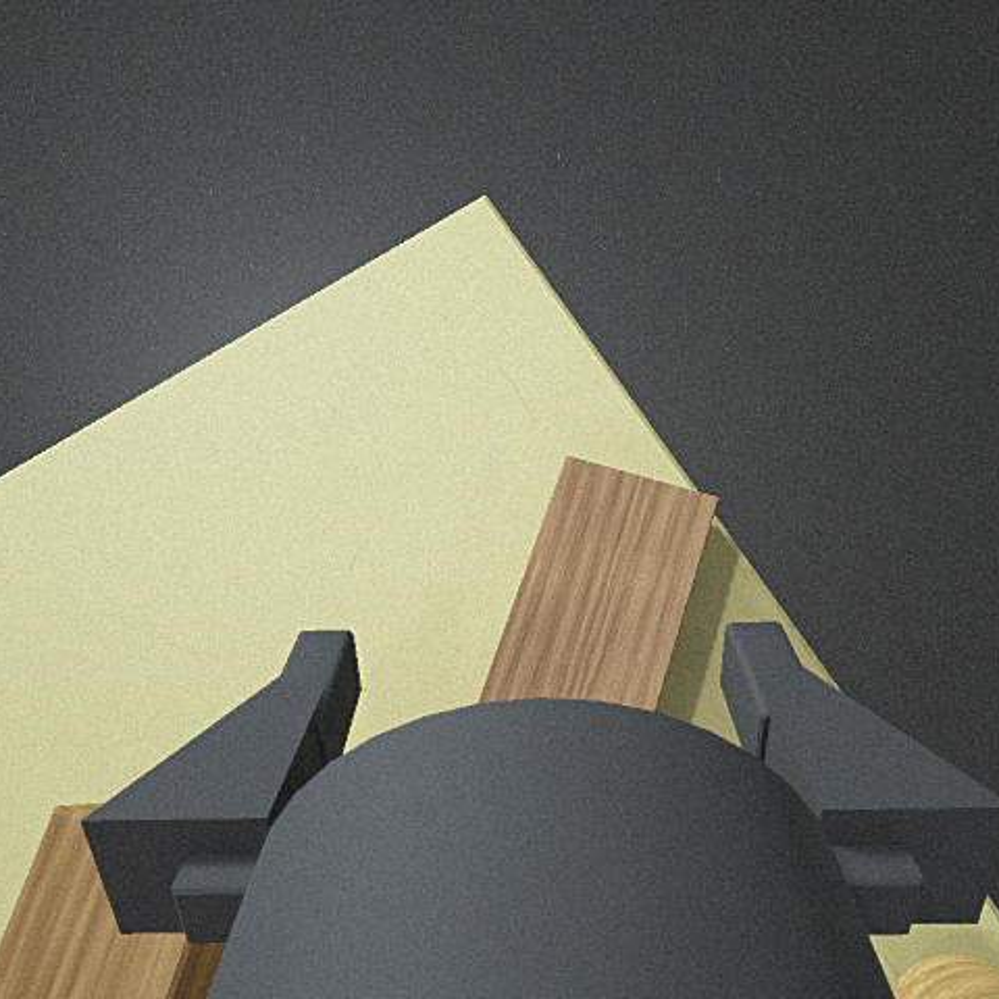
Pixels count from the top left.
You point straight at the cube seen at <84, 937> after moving 112 millimeters to the left and 93 millimeters down.
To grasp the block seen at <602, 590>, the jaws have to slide right.
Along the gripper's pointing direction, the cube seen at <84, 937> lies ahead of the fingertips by 11 millimeters.
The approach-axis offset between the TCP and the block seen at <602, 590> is 76 millimeters.
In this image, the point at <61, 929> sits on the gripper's left.
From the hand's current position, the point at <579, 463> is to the right.
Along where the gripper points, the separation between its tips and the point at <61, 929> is 13 millimeters.
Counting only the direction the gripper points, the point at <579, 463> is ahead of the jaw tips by 104 millimeters.
